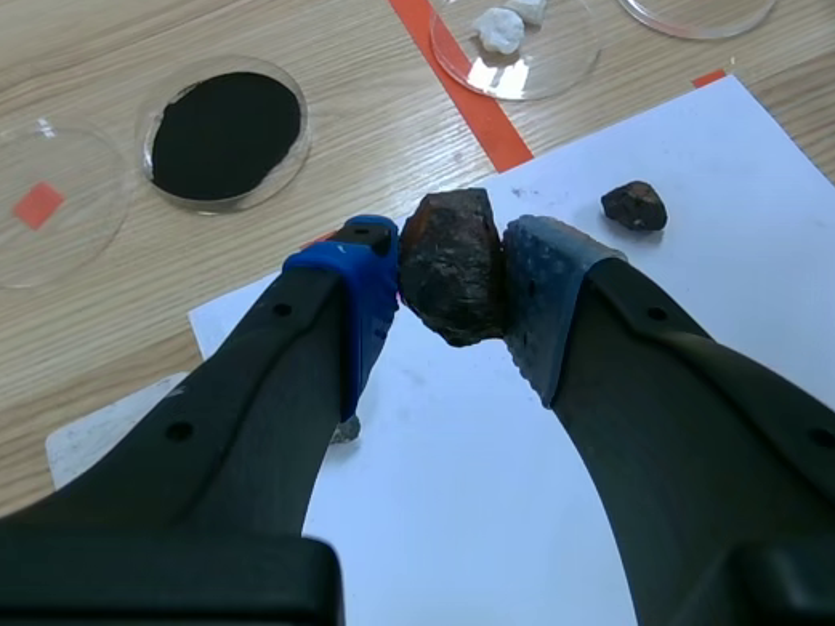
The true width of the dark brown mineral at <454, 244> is 2.3 centimetres.
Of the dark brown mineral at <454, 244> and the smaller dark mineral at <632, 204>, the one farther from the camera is the smaller dark mineral.
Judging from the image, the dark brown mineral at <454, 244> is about 3.4 centimetres long.
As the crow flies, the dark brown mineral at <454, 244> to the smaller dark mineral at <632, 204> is 17.0 centimetres.
